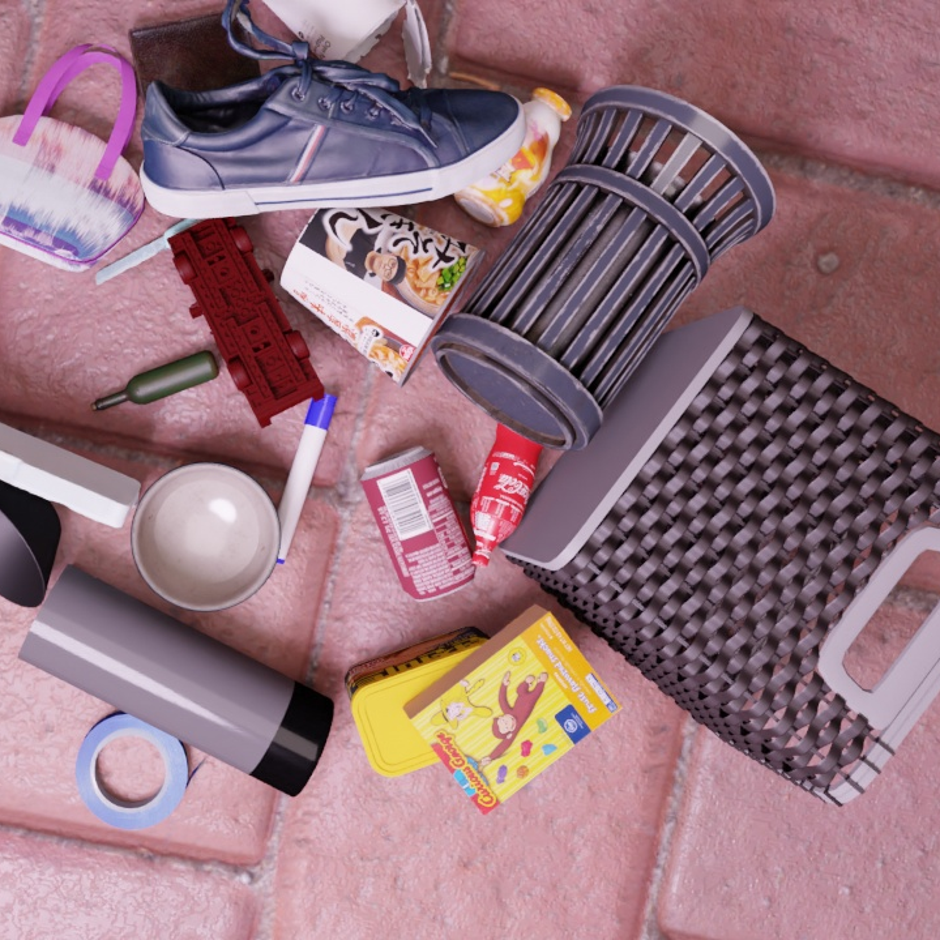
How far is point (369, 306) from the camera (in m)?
0.865
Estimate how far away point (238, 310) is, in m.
0.908
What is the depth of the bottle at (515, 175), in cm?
95.0
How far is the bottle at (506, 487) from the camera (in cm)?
95.4
